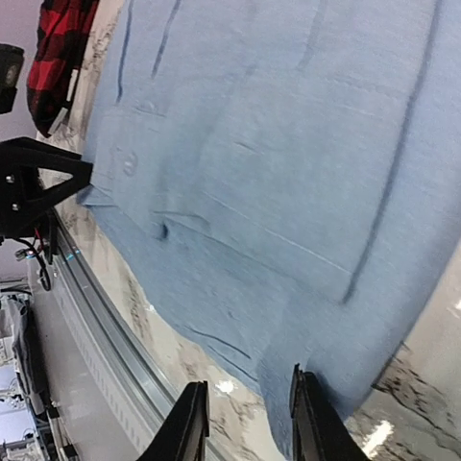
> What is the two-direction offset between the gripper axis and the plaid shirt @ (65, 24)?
left by 200 millimeters and up by 170 millimeters
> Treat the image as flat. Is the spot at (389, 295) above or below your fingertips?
above
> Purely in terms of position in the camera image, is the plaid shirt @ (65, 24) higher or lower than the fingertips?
higher
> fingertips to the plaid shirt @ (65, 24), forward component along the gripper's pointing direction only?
312 millimeters
